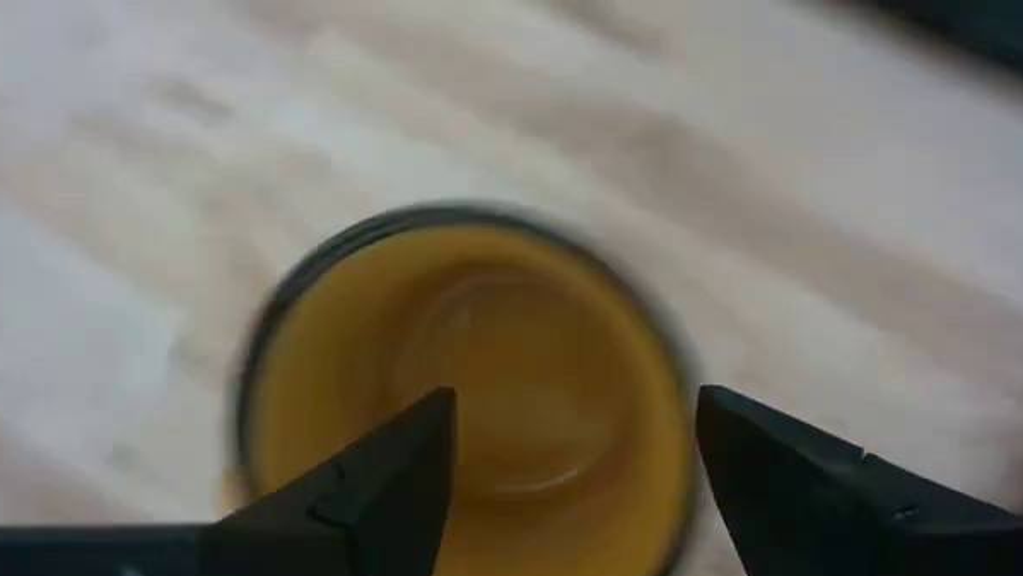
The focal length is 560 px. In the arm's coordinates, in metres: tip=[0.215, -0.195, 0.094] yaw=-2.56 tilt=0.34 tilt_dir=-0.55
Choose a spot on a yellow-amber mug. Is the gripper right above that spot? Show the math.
Yellow-amber mug: at (451, 298)
Spot straight below the gripper: (592, 344)
Error right in the image ~ -0.053 m
Error up in the image ~ 0.017 m
Image right, in the arm's axes = (cos(yaw), sin(yaw)) = (cos(-2.56), sin(-2.56)) = (-0.836, -0.549)
Image up, in the arm's axes = (-sin(yaw), cos(yaw)) = (0.549, -0.836)
Move = error right * image right + error up * image up = -0.053 * (-0.836, -0.549) + 0.017 * (0.549, -0.836) = (0.054, 0.015) m
Target = tip + move = (0.215, -0.195) + (0.054, 0.015) = (0.269, -0.180) m
Length of the move = sqrt(0.054**2 + 0.015**2) = 0.056 m
Lined up (within 0.02 m)? 0.056 >= 0.02, so no
